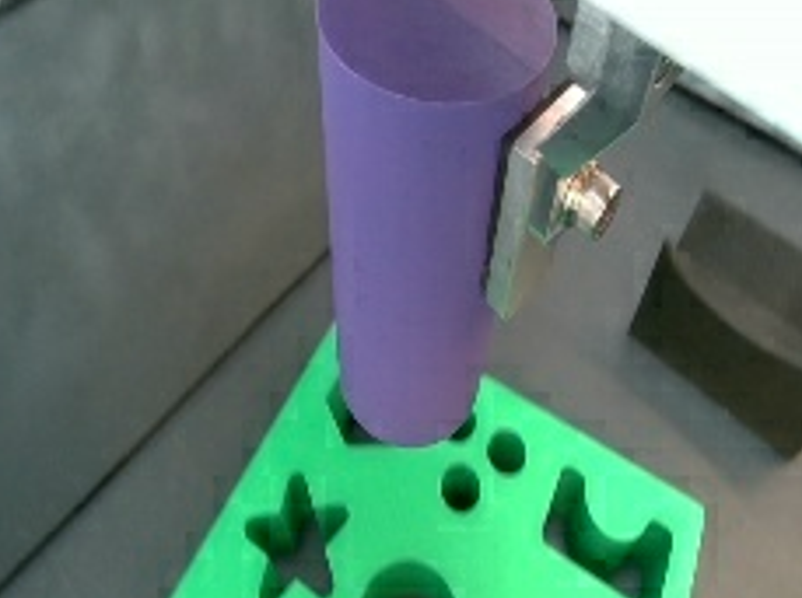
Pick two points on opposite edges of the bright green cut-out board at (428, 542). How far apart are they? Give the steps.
Real size ≈ 26.1 cm
Edge pixels: (204, 542), (698, 542)
Size in pixels = 698 − 204 = 494 px
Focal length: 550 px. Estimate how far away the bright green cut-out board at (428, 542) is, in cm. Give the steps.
Depth = focal length × real size / size in pixels = 550 × 26.1 / 494 = 29.1 cm
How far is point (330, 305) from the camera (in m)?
0.426
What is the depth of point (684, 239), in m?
0.430
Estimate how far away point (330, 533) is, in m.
0.312
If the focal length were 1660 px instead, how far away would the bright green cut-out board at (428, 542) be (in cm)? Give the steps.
Depth = focal length × real size / size in pixels = 1660 × 26.1 / 494 = 87.7 cm
